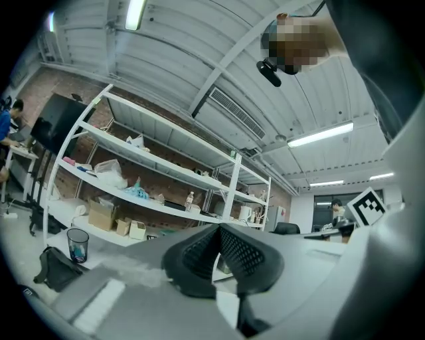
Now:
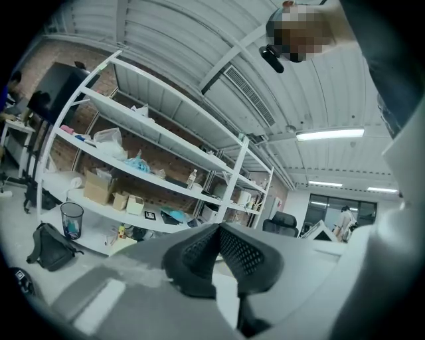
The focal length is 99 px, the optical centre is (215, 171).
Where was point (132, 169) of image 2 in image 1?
[132, 197]
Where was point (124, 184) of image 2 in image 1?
[126, 211]
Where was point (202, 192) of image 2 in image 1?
[201, 212]
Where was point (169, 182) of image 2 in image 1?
[168, 207]
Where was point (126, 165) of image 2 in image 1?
[126, 194]
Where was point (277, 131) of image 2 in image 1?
[269, 141]
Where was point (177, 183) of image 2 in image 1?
[176, 207]
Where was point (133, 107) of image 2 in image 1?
[129, 138]
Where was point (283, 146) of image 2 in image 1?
[278, 154]
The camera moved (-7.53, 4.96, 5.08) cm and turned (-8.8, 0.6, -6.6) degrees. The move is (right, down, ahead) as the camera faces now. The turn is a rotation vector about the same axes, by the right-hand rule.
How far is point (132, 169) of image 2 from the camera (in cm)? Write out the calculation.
In image 1: (132, 197)
Lens distortion: too large to triangulate
Depth by eye ≈ 65.1 cm
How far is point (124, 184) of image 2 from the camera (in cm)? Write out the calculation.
In image 1: (126, 211)
Lens distortion: too large to triangulate
Depth by eye ≈ 106.0 cm
